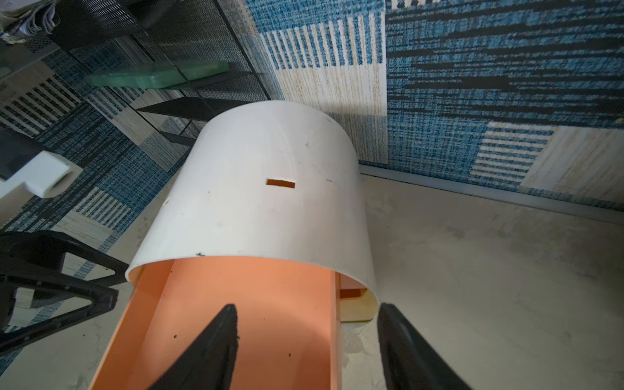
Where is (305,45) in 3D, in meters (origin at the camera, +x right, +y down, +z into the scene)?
(-0.005, -0.225, 0.358)

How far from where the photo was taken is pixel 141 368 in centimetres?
18.7

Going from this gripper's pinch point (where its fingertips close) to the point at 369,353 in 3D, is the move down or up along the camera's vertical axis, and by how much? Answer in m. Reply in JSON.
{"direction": "down", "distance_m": 0.150}

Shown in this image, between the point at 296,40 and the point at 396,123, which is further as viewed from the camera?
the point at 396,123

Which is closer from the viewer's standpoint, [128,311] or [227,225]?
[227,225]

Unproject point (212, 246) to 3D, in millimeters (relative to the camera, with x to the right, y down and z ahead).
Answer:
(-66, 34, 152)

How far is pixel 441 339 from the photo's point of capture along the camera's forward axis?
279 millimetres

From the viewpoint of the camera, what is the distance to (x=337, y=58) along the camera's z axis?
34.9 cm

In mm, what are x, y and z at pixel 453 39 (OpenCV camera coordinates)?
(174, -172, 263)

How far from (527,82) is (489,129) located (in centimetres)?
6.9

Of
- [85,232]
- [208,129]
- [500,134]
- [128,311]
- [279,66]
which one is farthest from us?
[85,232]

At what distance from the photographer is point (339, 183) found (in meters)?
0.201

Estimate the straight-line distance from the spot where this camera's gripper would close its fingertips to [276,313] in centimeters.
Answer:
12.0

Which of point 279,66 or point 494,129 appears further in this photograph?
point 279,66

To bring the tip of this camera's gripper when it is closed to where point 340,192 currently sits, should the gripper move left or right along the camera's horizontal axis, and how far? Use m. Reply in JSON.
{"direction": "right", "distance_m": 0.028}

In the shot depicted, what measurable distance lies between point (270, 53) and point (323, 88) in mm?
114

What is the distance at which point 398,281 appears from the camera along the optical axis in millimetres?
330

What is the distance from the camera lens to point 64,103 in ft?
1.666

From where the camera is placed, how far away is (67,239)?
0.227m

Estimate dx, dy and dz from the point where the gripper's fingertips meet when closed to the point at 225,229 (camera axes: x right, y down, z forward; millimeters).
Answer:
(-60, -26, 62)

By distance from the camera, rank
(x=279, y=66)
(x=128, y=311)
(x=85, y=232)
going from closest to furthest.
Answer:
1. (x=128, y=311)
2. (x=279, y=66)
3. (x=85, y=232)

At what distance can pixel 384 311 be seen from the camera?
8.8 cm

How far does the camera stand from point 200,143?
229 millimetres

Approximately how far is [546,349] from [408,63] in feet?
1.190

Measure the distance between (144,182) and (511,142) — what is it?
880 millimetres

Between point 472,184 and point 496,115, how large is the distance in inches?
5.04

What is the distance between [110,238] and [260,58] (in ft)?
2.098
